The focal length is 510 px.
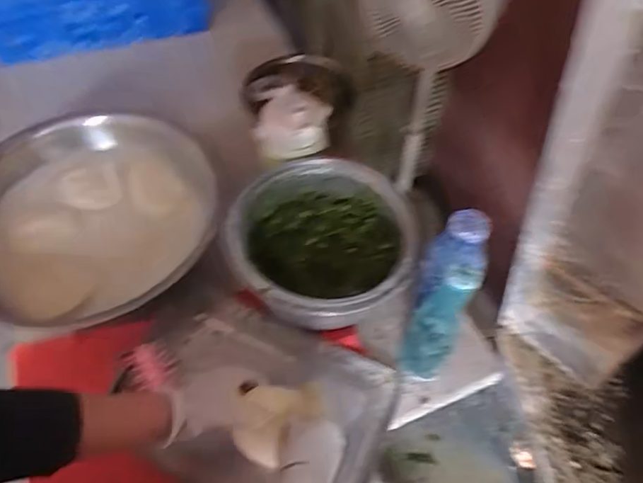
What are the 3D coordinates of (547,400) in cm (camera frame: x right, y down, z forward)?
(25.8, 18.1, 58.7)

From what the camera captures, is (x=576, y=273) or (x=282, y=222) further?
(x=282, y=222)

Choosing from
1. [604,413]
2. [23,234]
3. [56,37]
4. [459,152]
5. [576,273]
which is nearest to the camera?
[576,273]

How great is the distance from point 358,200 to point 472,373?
29.5 centimetres

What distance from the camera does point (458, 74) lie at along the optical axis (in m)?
1.713

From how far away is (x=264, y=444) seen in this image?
619 millimetres

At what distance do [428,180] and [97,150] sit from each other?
1103 millimetres

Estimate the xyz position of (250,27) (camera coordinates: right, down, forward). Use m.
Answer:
(-0.191, -0.575, 1.386)

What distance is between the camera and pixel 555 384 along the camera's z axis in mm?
595

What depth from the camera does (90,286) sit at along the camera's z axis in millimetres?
730

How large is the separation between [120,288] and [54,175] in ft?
0.755

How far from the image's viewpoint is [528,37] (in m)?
1.496

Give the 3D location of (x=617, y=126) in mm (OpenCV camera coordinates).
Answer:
(194, -75, 337)

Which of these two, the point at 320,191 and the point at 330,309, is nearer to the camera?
the point at 330,309

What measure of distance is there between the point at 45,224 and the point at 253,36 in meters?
0.869

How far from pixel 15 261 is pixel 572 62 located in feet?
2.411

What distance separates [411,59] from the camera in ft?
3.377

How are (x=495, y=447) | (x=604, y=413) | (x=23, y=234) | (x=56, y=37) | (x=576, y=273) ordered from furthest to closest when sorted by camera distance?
(x=56, y=37) > (x=495, y=447) > (x=23, y=234) > (x=604, y=413) > (x=576, y=273)

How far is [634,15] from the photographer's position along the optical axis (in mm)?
273

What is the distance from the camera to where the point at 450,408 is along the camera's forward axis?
0.935 meters

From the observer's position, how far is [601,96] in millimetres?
326

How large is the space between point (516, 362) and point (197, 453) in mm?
409

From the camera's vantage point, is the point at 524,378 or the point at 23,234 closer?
the point at 524,378
